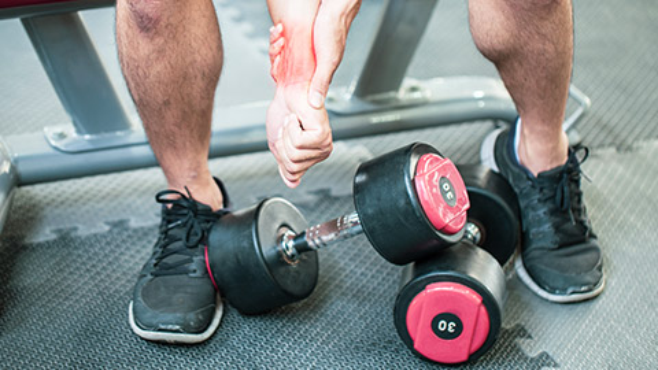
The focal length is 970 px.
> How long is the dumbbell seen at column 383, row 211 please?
~11.8 in.
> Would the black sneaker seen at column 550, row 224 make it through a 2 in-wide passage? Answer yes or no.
No.
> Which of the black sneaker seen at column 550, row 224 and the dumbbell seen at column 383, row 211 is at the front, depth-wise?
The dumbbell.
